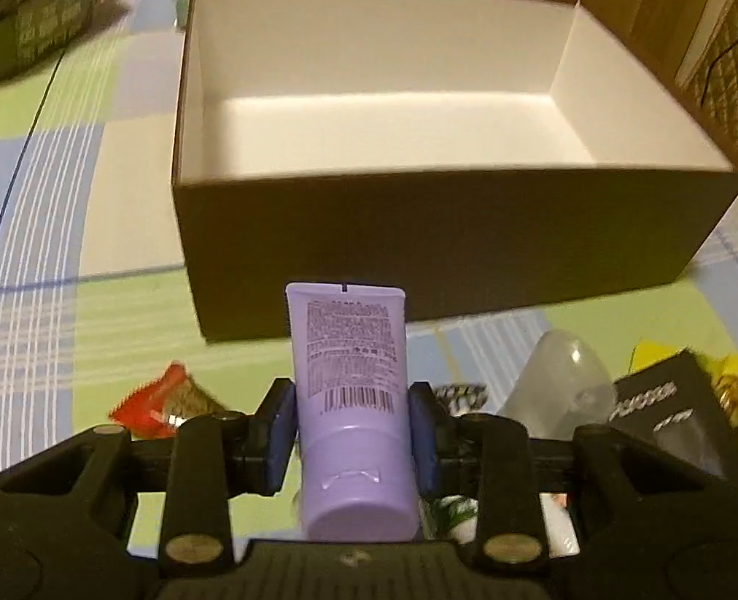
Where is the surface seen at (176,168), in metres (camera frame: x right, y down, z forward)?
(-0.082, -0.056, 0.219)

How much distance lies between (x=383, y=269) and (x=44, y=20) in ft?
1.48

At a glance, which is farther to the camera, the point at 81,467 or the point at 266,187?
the point at 266,187

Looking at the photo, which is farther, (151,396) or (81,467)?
(151,396)

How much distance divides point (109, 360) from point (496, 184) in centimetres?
22.9

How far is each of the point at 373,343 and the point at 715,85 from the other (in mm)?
1013

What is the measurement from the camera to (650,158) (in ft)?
1.22

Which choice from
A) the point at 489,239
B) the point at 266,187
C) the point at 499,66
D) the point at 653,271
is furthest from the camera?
the point at 499,66

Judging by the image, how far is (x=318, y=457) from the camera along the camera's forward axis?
122mm

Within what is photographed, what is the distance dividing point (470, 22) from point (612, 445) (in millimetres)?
431

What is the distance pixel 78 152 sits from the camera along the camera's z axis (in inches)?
15.15

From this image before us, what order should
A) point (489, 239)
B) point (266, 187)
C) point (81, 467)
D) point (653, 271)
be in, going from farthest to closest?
point (653, 271) > point (489, 239) > point (266, 187) > point (81, 467)

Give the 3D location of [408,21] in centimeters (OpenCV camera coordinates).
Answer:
(3.4, -23.2, 41.3)

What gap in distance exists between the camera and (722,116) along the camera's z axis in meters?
0.82

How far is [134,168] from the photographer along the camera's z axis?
1.252ft

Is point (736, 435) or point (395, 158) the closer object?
point (736, 435)

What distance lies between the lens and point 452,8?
1.344 ft

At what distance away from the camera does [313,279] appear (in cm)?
27.4

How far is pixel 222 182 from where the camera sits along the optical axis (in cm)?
21.0

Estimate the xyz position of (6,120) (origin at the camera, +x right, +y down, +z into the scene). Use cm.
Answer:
(-33.3, -16.0, 40.0)

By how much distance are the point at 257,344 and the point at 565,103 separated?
0.37 metres

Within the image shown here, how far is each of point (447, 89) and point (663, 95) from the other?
0.676 ft

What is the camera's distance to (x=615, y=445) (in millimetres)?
86
